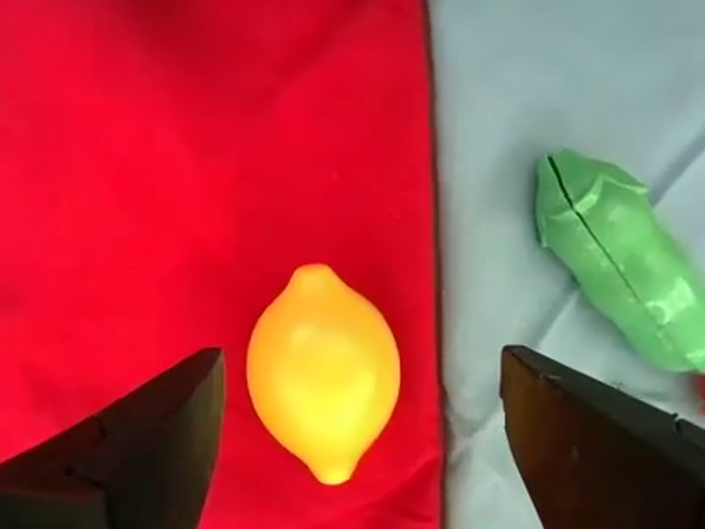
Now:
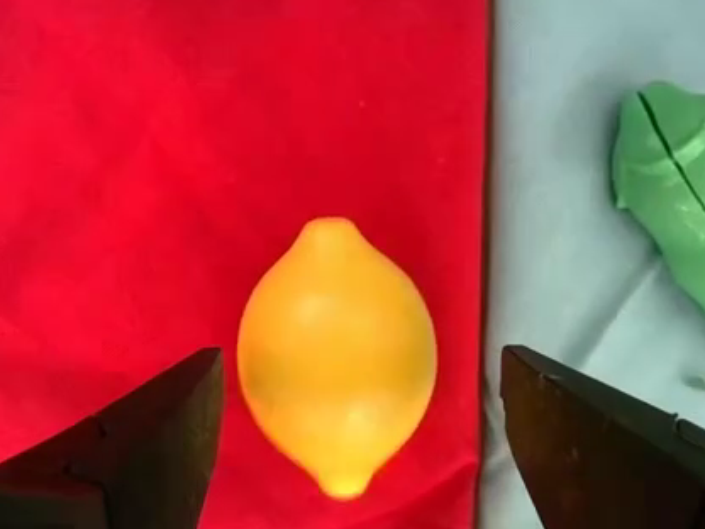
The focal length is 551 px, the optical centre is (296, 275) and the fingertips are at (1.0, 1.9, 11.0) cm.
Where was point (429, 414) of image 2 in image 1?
[395, 416]
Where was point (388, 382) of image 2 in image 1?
[364, 391]
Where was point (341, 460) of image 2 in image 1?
[329, 453]
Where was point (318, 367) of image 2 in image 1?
[309, 380]
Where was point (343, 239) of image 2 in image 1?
[324, 280]
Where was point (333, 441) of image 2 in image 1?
[322, 438]
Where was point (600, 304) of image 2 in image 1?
[534, 324]
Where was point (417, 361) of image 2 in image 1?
[385, 374]
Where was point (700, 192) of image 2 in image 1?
[597, 234]
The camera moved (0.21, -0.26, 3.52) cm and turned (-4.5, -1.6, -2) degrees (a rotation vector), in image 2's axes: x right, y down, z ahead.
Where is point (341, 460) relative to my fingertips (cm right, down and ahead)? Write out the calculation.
Match in image 1: (329, 453)
Lens distortion: small
Without the rotation = (329, 453) rotated by (4.5, 1.6, 2) degrees = (338, 408)
Shift in y = 408 - 460 = -52 px
Pixels from centre = 408 - 275 = 133 px
Depth = (focal length * move down - pixels from centre * move ahead) / shift = (551 * (-0.26) - 133 * 3.52) / (-52) = (-143.26 - 468.16) / (-52) = -611.42 / (-52) = 11.8 cm
Right of the camera = (x - centre x) * depth / focal length = (341 - 296) * 11.8 / 551 = 1.0 cm
Down from the camera = (y - centre y) * depth / focal length = (460 - 275) * 11.8 / 551 = 4.0 cm
Offset = (right, down, depth) - fingertips = (1.0, 4.0, 11.8) - (1.0, 1.9, 11.0) = (0.0, 2.1, 0.8) cm
Between the fingers? no
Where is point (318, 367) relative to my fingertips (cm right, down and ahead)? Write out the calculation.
Match in image 1: (309, 380)
Lens distortion: small
Without the rotation = (309, 380) rotated by (4.5, 1.6, 2) degrees = (321, 336)
Shift in y = 336 - 367 = -31 px
Pixels from centre = 336 - 275 = 61 px
Depth = (focal length * move down - pixels from centre * move ahead) / shift = (551 * (-0.26) - 61 * 3.52) / (-31) = (-143.26 - 214.72) / (-31) = -357.98 / (-31) = 11.5 cm
Right of the camera = (x - centre x) * depth / focal length = (318 - 296) * 11.5 / 551 = 0.5 cm
Down from the camera = (y - centre y) * depth / focal length = (367 - 275) * 11.5 / 551 = 1.9 cm
Offset = (right, down, depth) - fingertips = (0.5, 1.9, 11.5) - (1.0, 1.9, 11.0) = (-0.5, 0.0, 0.5) cm
Between the fingers? maybe
